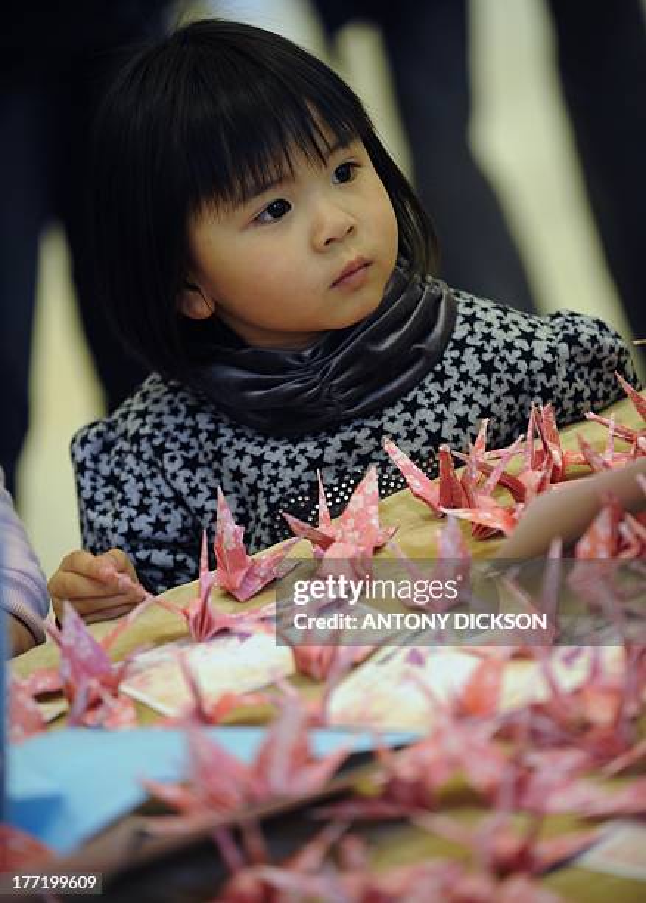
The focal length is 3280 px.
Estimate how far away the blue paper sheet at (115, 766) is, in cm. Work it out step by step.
Opposite edges: (53, 850), (414, 735)
True size ≈ 15.2 cm
Size in pixels = √((414 - 53)² + (850 - 735)²) = 379 px
Distance from the camera = focal length × true size / size in pixels = 3280 × 15.2 / 379 = 131.5 cm
